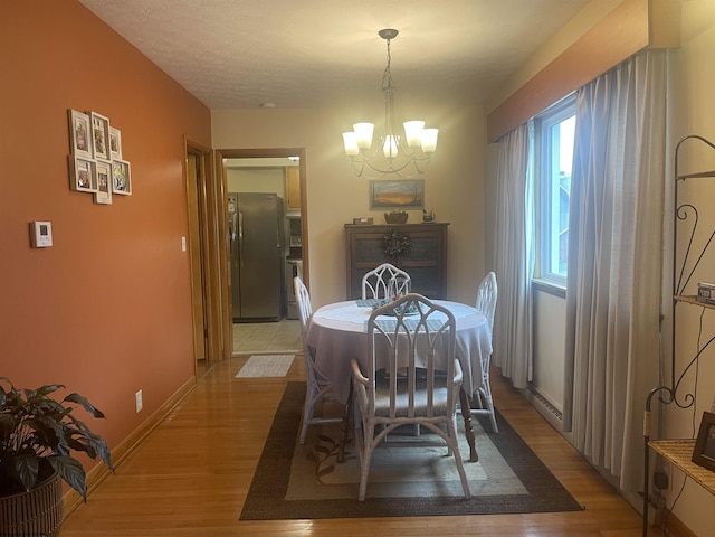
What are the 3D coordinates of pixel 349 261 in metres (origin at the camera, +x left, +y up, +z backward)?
(0.08, 0.07, -4.61)

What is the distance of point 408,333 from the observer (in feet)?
7.37

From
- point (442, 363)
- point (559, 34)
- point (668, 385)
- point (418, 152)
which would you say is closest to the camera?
point (668, 385)

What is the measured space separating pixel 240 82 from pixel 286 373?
2.43 metres

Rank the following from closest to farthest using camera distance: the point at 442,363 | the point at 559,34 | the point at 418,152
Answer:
1. the point at 442,363
2. the point at 559,34
3. the point at 418,152

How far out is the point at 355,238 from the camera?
15.1 feet

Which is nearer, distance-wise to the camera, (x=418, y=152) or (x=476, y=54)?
(x=476, y=54)

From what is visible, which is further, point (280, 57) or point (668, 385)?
point (280, 57)

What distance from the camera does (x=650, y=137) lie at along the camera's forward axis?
6.61 ft

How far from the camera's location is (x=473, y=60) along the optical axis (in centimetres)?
349

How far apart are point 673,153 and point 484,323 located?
1.20 meters

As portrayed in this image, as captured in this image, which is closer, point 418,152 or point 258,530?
point 258,530

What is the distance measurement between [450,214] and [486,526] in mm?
3184

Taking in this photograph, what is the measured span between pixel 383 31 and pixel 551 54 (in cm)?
107

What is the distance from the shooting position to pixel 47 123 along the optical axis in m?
2.19

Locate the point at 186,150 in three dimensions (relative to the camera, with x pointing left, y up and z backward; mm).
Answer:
(1383, 951, -4008)

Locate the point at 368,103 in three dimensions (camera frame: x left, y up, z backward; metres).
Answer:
(-0.10, 1.52, -4.59)

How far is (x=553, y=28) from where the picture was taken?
9.61ft

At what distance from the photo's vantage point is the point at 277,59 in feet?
11.0

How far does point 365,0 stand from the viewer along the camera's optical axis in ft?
8.26

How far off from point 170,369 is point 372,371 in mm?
1941

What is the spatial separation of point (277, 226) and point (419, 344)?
15.0ft

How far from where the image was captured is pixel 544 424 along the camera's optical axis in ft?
10.4
